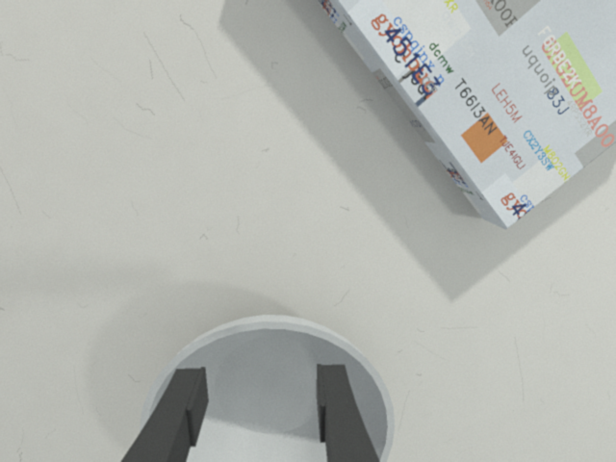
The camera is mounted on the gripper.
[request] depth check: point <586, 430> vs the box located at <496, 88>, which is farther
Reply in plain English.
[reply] In terms of distance to the camera, between point <586, 430> and the box located at <496, 88> the larger belongs to point <586, 430>.
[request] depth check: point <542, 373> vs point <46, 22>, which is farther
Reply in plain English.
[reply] In terms of distance to the camera, between point <542, 373> and point <46, 22> the larger belongs to point <542, 373>.
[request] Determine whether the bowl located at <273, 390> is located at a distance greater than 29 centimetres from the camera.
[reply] No
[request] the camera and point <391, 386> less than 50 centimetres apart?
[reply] Yes
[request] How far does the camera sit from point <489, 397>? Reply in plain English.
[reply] From where the picture was taken, point <489, 397> is about 20.4 centimetres away.
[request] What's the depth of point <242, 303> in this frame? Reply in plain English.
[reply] The camera sees point <242, 303> at a depth of 18.1 centimetres.
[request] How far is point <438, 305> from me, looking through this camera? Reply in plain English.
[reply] Along the camera's viewing axis, point <438, 305> is 18.8 centimetres out.
